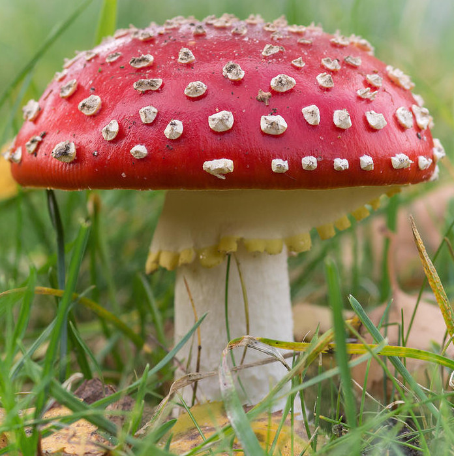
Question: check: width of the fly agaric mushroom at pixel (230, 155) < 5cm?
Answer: no

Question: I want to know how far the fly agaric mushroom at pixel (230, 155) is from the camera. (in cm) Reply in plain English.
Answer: The depth is 18.4cm.

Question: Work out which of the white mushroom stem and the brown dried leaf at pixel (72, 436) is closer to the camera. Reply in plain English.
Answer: The brown dried leaf is closer to the camera.

